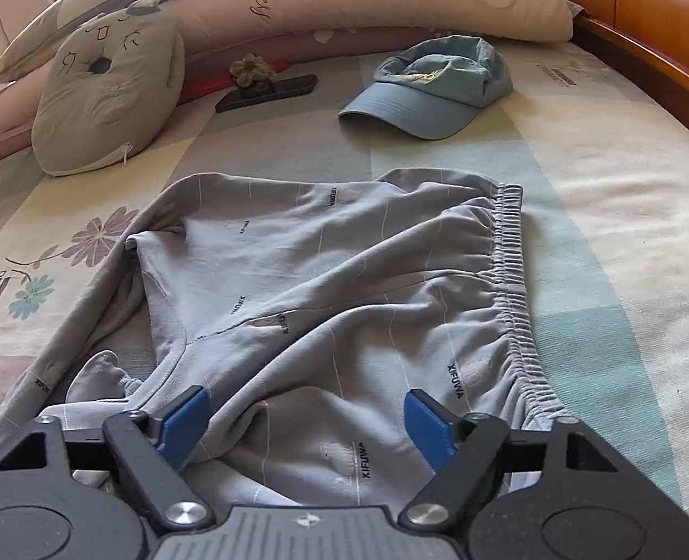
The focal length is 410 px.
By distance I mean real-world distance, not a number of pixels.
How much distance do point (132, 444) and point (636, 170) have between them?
1.563 feet

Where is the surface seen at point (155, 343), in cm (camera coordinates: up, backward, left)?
(-4.4, -26.5, 13.3)

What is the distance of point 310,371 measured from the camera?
232 mm

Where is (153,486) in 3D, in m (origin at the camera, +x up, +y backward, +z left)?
(-0.036, -0.060, 0.033)

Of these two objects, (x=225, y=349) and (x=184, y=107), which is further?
(x=184, y=107)

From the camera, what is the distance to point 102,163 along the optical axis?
1.754ft

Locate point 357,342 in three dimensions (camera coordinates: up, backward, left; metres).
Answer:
(-0.037, -0.243, -0.008)

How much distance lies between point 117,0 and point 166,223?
67.5 cm

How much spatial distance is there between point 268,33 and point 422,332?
2.110 feet

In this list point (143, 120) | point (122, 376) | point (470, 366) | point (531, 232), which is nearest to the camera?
point (470, 366)

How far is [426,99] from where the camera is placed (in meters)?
0.44

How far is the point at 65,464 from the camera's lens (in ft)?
0.19

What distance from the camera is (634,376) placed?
0.20m

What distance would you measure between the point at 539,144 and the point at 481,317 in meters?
0.27

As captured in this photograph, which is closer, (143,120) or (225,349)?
(225,349)

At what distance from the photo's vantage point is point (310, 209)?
360 millimetres

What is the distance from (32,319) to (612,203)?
58.1 cm

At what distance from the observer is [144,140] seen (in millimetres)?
544

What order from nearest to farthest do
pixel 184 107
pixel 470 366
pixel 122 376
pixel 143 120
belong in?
pixel 470 366, pixel 122 376, pixel 143 120, pixel 184 107

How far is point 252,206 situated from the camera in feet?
1.24

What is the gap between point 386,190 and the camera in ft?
1.11

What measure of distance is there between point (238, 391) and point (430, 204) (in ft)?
0.70

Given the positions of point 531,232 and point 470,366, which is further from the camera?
point 531,232
